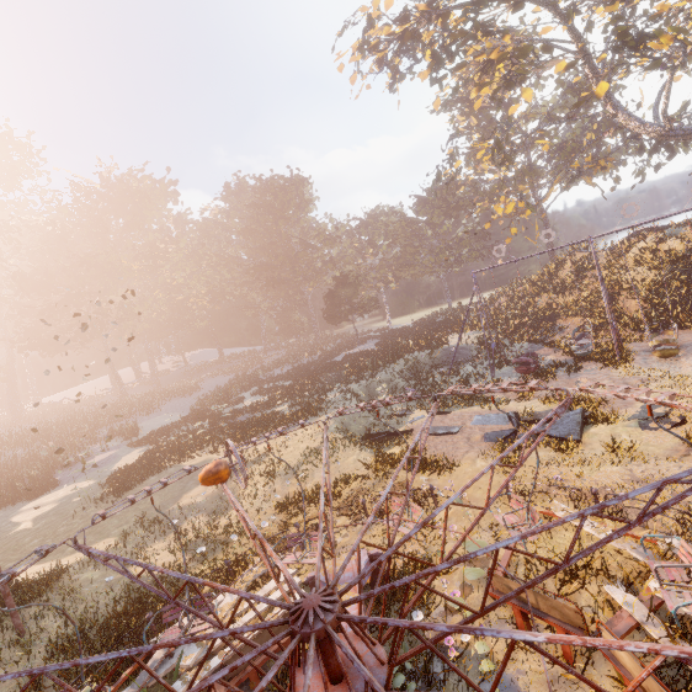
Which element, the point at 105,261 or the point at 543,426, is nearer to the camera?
the point at 543,426

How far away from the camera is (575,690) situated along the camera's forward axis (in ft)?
19.6

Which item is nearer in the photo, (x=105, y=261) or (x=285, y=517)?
(x=285, y=517)

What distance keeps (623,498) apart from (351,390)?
73.9 feet

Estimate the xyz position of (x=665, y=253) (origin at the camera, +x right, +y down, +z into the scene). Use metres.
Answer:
(19.78, -5.80, 24.43)

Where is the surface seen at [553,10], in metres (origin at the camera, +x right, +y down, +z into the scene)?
(12.61, -20.44, 23.23)

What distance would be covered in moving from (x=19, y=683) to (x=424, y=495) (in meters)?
10.1

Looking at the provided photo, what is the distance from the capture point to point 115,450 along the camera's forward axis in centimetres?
3032

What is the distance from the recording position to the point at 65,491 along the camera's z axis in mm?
22567

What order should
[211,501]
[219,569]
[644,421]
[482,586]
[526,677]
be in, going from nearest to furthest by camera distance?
[526,677] → [482,586] → [219,569] → [644,421] → [211,501]

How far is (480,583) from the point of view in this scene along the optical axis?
8.38 meters

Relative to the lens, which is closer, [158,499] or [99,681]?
[99,681]

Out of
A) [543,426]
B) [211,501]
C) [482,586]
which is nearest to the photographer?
[482,586]

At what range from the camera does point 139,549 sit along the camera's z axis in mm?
13453

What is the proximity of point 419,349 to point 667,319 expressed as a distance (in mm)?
15753

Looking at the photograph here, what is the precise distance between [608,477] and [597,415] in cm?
408

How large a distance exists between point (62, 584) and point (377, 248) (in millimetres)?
62742

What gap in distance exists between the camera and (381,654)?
4439 millimetres

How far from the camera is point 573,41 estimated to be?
2502cm

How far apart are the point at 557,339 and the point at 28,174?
67238 mm

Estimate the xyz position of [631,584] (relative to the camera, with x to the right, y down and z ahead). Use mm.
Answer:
(5005, 4169, 7189)

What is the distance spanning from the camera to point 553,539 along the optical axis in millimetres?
8911

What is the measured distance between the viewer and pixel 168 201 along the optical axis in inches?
2614
